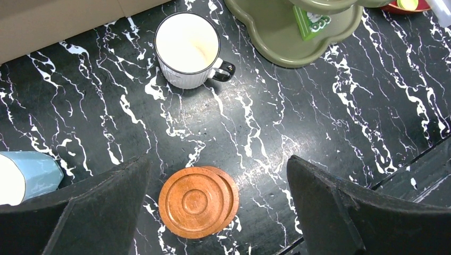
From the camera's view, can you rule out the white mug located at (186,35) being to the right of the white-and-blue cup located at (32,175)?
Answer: no
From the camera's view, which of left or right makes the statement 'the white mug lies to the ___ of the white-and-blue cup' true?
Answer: right
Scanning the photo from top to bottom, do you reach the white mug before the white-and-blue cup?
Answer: yes
